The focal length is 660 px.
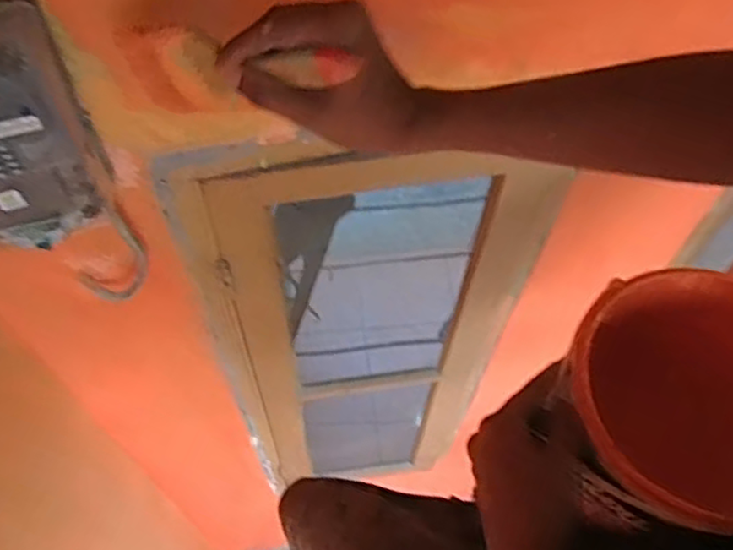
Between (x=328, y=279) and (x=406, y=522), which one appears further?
(x=328, y=279)

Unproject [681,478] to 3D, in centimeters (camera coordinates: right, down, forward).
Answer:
(20.0, 13.0, 44.0)

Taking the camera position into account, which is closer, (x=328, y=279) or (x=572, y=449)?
(x=572, y=449)

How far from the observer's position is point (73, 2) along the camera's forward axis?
482mm

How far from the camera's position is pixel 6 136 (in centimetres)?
47.9

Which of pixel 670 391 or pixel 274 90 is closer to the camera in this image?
pixel 274 90

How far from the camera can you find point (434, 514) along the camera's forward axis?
64.7 centimetres

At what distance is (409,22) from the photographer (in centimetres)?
60.1

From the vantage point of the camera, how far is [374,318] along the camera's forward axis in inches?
69.50

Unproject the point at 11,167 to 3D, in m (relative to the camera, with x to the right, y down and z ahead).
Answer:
(-0.279, -0.084, 0.502)

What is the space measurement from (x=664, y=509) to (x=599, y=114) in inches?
9.99

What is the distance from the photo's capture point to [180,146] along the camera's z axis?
24.88 inches

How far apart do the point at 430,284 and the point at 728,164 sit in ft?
4.500

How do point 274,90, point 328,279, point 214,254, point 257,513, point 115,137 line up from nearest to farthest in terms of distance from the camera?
point 274,90 < point 115,137 < point 214,254 < point 328,279 < point 257,513

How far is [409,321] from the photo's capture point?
1.786 metres

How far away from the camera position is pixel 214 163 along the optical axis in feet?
2.172

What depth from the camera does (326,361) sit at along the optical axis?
169.7 cm

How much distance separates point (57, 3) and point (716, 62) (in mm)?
446

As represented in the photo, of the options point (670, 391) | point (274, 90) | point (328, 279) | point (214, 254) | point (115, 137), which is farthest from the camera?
point (328, 279)

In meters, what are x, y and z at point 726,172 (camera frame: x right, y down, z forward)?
(0.215, -0.061, 0.418)

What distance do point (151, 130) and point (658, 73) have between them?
1.392ft

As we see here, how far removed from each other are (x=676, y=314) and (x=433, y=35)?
1.041ft

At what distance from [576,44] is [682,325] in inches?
11.21
